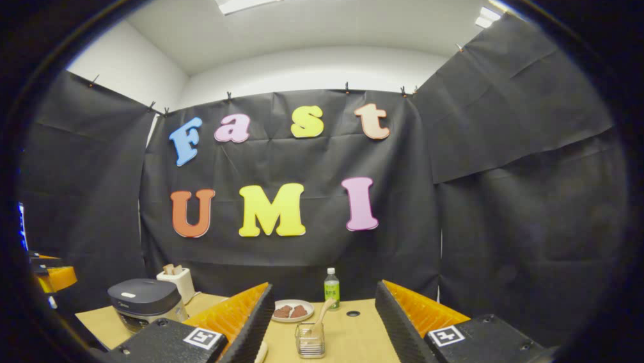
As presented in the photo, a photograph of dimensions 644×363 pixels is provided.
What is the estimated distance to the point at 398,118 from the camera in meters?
1.160

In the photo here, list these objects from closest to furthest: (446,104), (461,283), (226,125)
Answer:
1. (461,283)
2. (446,104)
3. (226,125)

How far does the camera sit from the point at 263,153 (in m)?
1.119

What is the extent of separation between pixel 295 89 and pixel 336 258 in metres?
1.212

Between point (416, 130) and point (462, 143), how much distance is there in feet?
1.179

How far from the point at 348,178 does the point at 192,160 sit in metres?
0.930

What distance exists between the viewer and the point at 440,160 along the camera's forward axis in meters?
0.992

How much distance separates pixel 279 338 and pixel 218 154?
1.090 meters

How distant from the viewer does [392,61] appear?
5.734ft

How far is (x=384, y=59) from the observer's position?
1.755 m

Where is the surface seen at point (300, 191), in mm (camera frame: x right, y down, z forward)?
(-111, 55, 1060)

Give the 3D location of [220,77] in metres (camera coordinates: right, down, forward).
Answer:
(-1.122, -1.393, 1.864)

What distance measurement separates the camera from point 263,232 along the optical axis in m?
0.984

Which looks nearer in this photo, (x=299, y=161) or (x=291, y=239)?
(x=291, y=239)

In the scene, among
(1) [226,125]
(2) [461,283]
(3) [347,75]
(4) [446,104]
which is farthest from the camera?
(3) [347,75]

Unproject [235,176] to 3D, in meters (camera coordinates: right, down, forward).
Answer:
(-0.471, -0.041, 1.071)

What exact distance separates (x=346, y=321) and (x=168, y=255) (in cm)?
102.8

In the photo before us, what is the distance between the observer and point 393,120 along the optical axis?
1.169 meters

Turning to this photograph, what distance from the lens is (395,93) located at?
1.259 metres

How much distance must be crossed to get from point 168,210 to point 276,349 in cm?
103.3

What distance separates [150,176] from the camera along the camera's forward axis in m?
0.983

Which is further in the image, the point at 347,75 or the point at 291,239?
the point at 347,75
